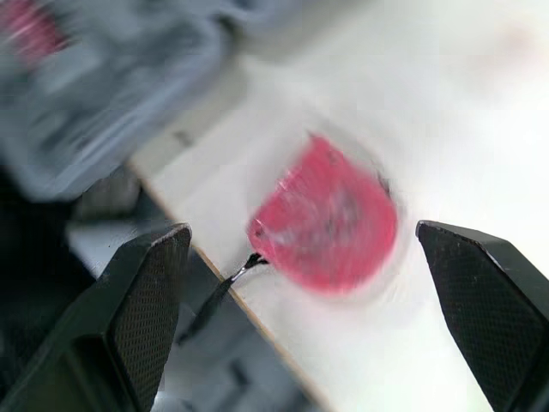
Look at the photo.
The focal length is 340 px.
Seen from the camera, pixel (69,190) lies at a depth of 15.8 cm.
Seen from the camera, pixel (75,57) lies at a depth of 17.1 cm.
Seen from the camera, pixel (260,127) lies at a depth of 16.7 cm.
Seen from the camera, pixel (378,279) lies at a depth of 15.1 cm.
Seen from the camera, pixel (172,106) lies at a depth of 15.9 cm.
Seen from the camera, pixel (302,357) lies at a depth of 15.0 cm.
